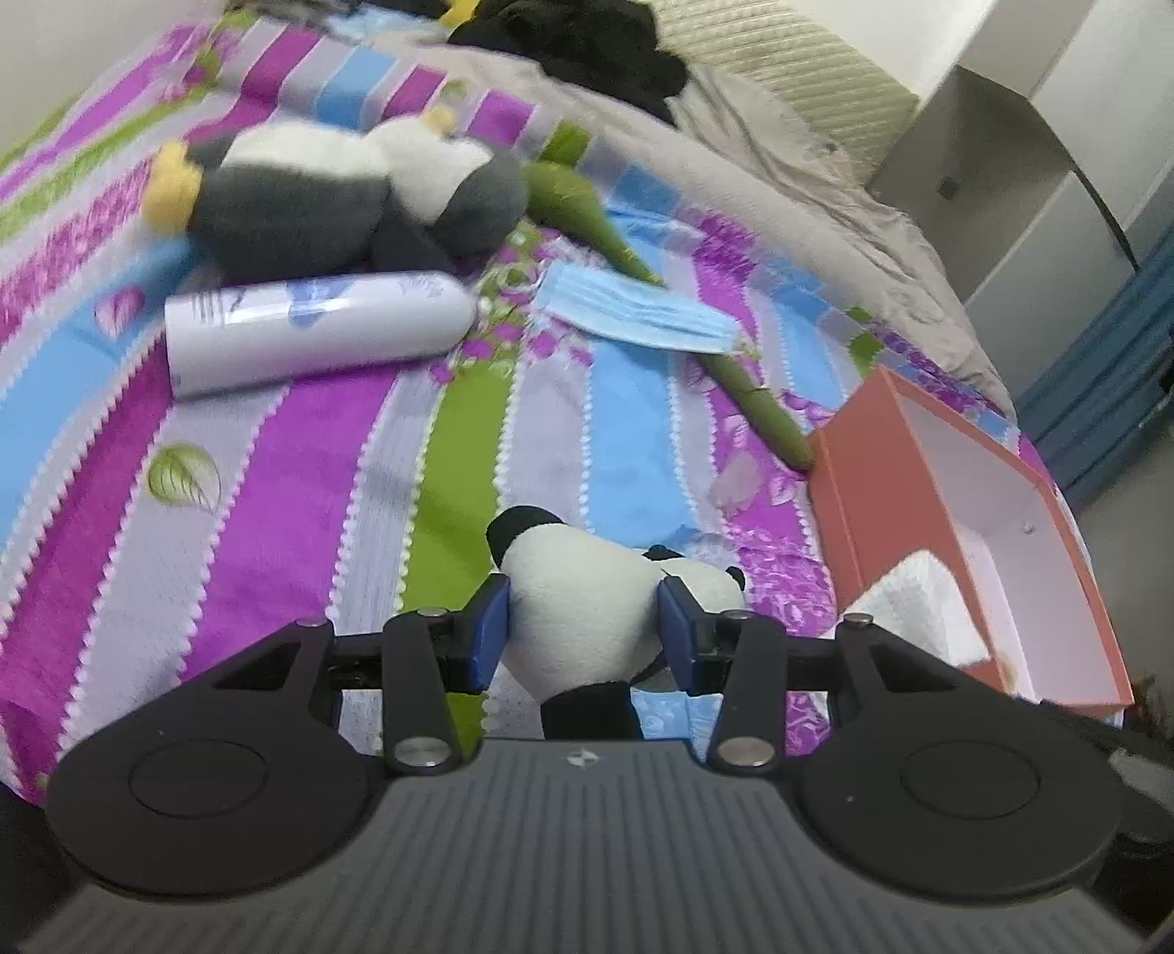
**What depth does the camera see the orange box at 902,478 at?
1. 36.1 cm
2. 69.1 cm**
1.

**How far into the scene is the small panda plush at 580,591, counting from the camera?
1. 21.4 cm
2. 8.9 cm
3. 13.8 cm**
3.

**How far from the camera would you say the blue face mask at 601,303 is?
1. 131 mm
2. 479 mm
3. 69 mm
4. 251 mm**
2.

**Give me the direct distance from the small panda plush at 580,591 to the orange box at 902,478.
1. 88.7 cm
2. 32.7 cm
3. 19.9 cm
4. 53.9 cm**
2.

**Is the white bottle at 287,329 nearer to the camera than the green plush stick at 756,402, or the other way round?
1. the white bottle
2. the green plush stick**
1.

